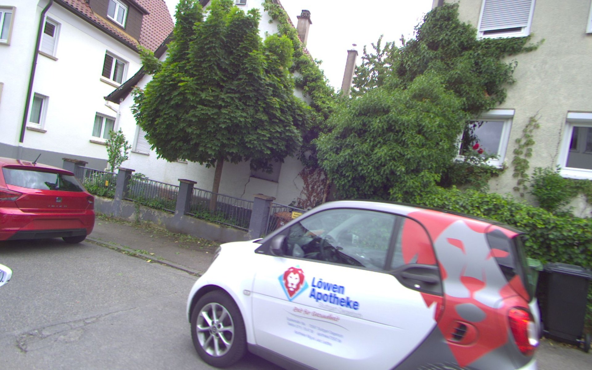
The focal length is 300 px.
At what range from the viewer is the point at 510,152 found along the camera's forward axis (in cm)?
570

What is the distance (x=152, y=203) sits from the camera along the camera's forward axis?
27.4 ft

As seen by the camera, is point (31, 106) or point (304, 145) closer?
point (304, 145)

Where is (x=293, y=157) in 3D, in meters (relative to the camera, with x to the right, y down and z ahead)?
(-0.11, -0.89, 7.80)

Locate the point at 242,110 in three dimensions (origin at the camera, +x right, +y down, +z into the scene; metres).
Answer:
(-1.14, -1.63, 6.28)

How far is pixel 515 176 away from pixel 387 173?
8.60ft

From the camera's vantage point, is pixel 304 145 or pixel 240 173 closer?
pixel 304 145

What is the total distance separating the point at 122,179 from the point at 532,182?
9.74 m

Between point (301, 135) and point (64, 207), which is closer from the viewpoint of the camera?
point (64, 207)

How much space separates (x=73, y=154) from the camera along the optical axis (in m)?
13.7

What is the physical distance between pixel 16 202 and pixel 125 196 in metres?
4.24

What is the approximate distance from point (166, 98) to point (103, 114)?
1077 cm

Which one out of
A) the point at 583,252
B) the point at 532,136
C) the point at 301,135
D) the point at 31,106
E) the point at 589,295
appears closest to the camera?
the point at 589,295

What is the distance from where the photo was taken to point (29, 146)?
11971mm

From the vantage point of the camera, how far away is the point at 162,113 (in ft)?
21.2

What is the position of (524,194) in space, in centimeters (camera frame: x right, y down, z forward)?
(412, 2, 551)

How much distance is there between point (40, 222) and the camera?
462 centimetres

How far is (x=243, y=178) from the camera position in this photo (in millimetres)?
9443

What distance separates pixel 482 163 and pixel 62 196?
745 cm

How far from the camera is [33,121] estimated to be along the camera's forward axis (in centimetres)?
1223

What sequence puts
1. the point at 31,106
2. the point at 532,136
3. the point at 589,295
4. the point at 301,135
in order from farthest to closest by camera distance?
the point at 31,106, the point at 301,135, the point at 532,136, the point at 589,295

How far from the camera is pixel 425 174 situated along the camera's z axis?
4.82 metres

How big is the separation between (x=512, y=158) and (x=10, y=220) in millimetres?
8387
